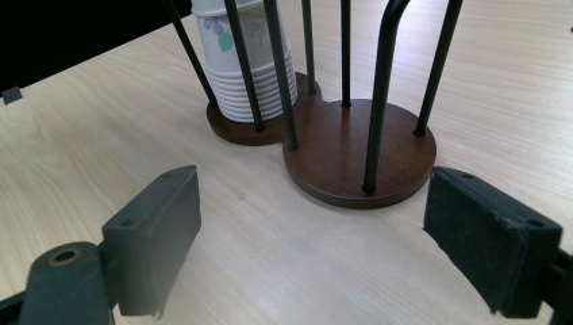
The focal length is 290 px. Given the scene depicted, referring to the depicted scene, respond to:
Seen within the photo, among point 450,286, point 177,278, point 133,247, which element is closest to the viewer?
point 133,247

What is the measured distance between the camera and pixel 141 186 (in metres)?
0.230

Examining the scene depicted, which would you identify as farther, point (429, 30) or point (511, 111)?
point (429, 30)

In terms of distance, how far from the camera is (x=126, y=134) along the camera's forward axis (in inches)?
11.21

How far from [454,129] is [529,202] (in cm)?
7.3

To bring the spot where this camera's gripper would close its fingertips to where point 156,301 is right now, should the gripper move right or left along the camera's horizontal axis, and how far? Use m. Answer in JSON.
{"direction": "left", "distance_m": 0.039}

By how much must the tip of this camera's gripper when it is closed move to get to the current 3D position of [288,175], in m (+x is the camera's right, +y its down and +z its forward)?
(-0.007, 0.003, 0.103)

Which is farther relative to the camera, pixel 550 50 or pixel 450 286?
pixel 550 50

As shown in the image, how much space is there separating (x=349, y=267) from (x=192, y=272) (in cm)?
9.0

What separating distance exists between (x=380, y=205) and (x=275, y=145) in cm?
9.8

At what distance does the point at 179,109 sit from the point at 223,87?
98 millimetres

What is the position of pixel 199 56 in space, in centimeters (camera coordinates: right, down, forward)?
(-11.8, -14.4, 39.9)

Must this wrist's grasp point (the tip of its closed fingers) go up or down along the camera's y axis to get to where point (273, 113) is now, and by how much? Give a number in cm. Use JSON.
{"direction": "up", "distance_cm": 4.7}

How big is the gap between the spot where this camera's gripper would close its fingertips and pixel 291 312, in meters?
0.078

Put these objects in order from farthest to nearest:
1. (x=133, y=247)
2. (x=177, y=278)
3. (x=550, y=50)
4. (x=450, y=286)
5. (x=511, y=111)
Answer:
(x=550, y=50), (x=511, y=111), (x=177, y=278), (x=450, y=286), (x=133, y=247)

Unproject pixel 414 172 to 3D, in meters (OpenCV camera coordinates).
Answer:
(0.081, 0.007, 0.185)

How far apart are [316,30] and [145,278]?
398 millimetres

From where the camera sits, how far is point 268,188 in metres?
0.209

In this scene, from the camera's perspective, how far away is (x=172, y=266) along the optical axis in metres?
0.078

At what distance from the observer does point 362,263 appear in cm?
16.1

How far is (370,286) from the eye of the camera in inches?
5.95

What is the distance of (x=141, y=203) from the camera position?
7.3 cm

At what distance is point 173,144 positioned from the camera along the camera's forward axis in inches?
10.36

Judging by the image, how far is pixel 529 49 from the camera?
289 millimetres

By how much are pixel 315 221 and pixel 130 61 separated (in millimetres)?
381

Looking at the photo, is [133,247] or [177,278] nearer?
[133,247]

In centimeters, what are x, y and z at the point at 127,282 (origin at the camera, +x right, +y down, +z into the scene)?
(-3.5, 2.7, 6.5)
